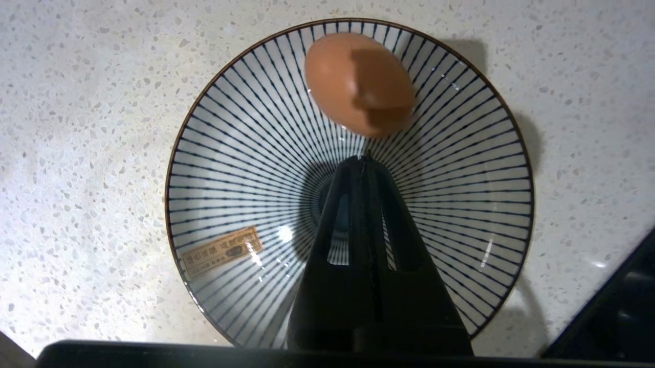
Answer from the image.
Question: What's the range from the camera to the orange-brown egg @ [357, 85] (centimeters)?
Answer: 15.0 centimeters.

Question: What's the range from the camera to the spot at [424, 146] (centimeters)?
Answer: 18.2 centimeters.

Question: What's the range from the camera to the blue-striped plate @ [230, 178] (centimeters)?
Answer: 18.1 centimeters.

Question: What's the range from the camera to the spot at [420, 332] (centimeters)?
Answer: 6.8 centimeters.

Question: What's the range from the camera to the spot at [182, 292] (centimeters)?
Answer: 19.7 centimeters.

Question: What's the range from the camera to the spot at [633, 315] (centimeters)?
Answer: 18.2 centimeters.

